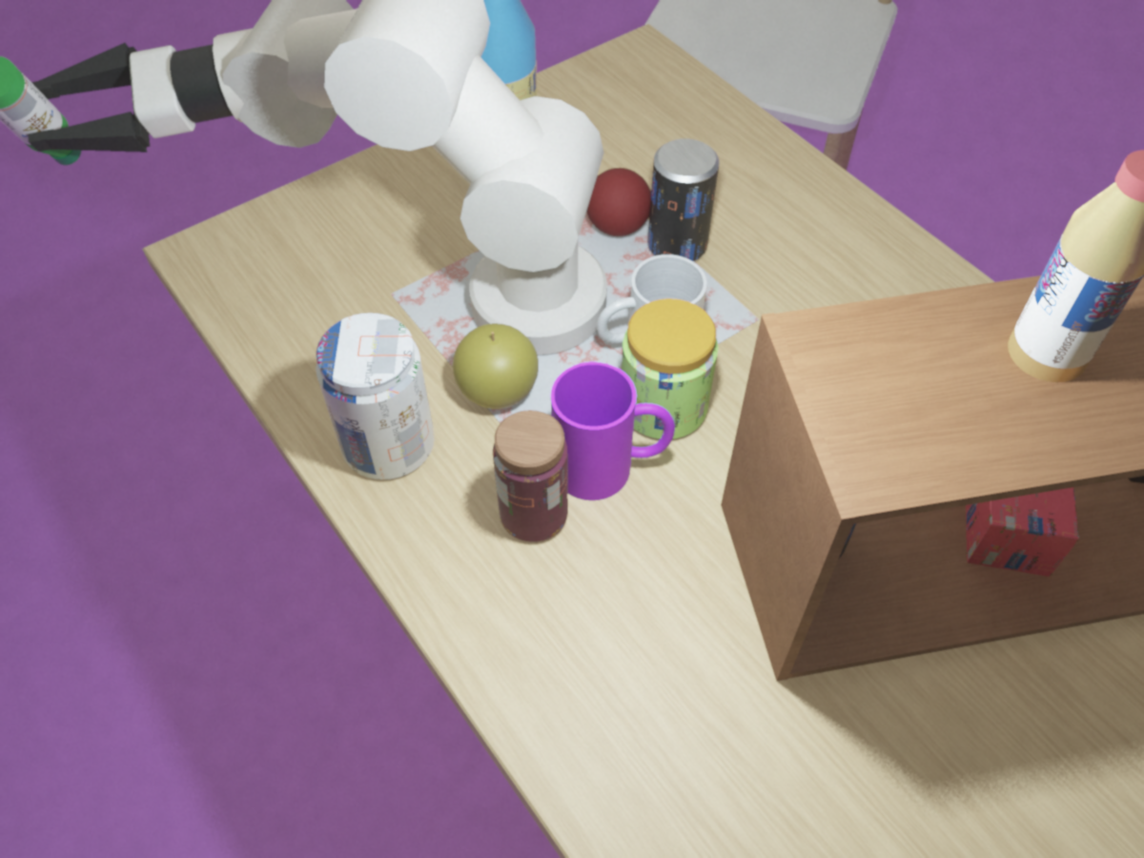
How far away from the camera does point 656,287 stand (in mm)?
1049

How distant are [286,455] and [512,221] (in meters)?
0.308

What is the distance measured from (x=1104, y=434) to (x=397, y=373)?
0.527 metres

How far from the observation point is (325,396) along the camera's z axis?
34.91 inches

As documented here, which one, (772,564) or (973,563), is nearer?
(772,564)

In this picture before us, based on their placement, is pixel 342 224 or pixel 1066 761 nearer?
pixel 1066 761

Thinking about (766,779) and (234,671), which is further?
(234,671)

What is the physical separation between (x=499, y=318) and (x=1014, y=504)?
1.649 feet

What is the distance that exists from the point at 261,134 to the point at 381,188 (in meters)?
0.189

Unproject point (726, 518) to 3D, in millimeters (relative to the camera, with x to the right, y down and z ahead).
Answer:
(139, 80, 934)

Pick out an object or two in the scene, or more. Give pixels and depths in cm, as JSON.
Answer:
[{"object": "bottle", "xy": [30, 111], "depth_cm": 99.6}, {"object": "can", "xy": [682, 198], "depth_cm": 104.7}]

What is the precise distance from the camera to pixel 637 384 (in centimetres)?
93.7

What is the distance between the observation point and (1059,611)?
87.7 centimetres

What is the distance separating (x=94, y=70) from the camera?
102.7 cm

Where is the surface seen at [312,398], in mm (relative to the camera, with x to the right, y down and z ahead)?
(-255, -30, 1023)

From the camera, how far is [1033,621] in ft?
2.860

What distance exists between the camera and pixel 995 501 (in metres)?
0.863

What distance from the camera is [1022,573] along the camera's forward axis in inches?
35.35
